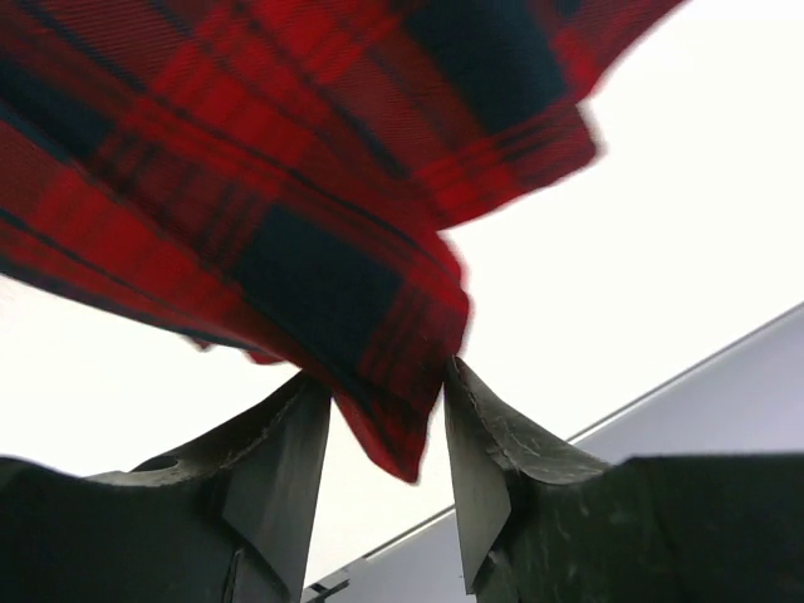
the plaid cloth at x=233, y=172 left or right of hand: left
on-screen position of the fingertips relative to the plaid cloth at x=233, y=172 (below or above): below
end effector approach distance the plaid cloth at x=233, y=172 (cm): 4.5
